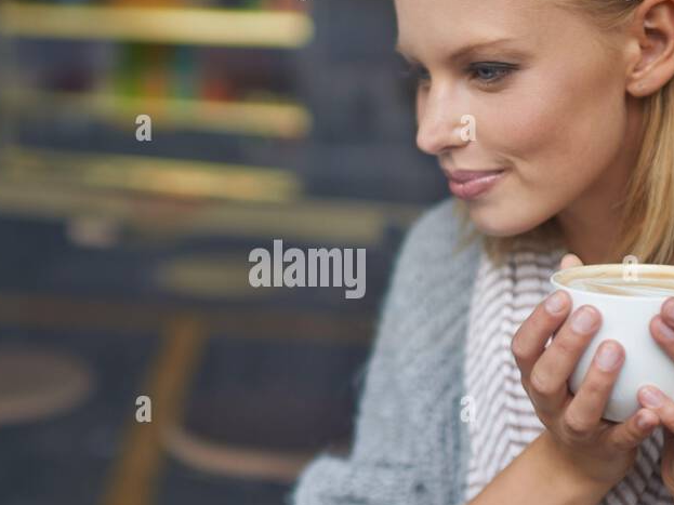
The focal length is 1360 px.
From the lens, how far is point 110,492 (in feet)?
11.0

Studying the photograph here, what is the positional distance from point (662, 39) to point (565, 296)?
25cm

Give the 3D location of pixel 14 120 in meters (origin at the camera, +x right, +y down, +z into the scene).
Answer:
(-1.24, -0.51, 5.27)

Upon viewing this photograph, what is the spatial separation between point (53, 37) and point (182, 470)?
237 centimetres

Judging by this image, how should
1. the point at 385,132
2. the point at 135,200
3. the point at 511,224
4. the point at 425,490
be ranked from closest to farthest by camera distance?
the point at 511,224 → the point at 425,490 → the point at 135,200 → the point at 385,132

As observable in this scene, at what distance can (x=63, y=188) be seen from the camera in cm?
355

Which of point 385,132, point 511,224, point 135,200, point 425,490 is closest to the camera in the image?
point 511,224

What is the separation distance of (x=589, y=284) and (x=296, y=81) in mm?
4143

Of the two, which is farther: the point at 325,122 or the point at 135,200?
the point at 325,122

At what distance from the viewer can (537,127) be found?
0.92m

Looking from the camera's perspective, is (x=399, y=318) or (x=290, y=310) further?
(x=290, y=310)

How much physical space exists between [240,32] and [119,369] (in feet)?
5.15

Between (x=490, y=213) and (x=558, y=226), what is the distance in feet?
0.40

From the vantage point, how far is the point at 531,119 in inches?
36.3

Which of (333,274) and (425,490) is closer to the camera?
(425,490)

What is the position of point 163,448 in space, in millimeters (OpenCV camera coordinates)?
(-426, 482, 3331)

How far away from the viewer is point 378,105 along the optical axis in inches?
183

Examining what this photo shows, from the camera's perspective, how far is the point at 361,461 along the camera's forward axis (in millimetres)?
1167

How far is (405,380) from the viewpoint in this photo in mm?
1172

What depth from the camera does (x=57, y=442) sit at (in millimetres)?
3672

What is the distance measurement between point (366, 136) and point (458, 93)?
382 centimetres

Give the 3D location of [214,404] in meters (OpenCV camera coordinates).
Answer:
(-0.23, 0.28, 2.53)

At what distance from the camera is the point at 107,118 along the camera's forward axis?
5225mm
